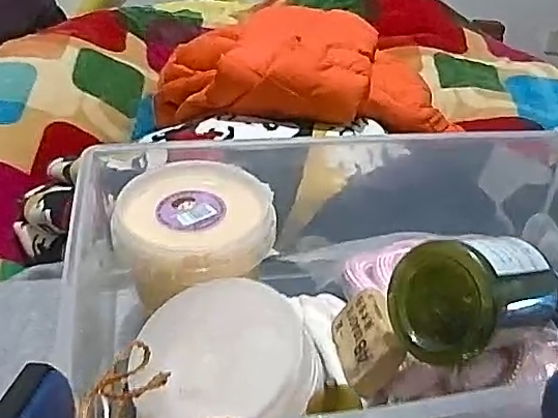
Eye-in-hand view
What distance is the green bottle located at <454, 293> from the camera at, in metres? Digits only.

0.193

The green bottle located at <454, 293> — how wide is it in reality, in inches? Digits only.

1.3

